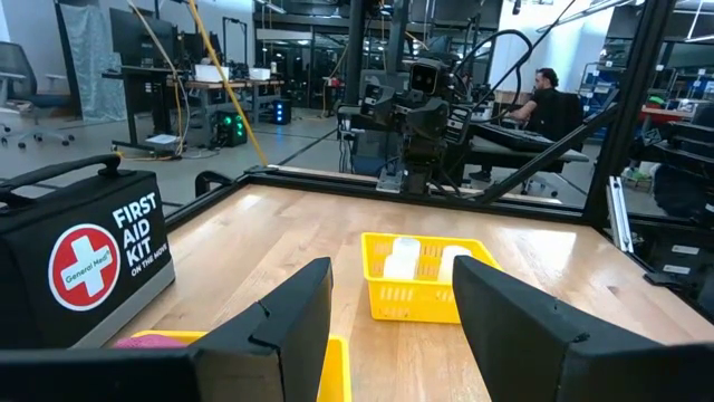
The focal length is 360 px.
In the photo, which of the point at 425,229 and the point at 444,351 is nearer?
the point at 444,351

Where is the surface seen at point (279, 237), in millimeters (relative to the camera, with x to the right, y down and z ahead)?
(-123, 50, 555)

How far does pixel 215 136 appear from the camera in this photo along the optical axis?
4.573m

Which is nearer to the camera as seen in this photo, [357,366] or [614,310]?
[357,366]

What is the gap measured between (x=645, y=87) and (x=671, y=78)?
530.5cm

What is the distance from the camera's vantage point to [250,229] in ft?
1.873

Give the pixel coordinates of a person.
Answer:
(547, 101)

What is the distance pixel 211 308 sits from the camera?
1.236ft

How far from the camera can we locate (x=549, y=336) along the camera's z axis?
0.061 metres

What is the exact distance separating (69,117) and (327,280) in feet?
19.822

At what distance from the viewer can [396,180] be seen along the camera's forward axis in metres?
0.818

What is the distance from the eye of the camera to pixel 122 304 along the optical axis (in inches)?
12.36

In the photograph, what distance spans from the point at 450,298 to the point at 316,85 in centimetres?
509.4

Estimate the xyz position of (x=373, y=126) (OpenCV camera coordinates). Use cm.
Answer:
(4.3, -25.1, 116.9)

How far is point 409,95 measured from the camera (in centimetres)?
59.7

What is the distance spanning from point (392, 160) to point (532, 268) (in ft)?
1.440

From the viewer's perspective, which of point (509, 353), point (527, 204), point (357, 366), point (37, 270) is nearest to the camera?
point (509, 353)

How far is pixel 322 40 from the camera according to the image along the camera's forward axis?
492.2cm
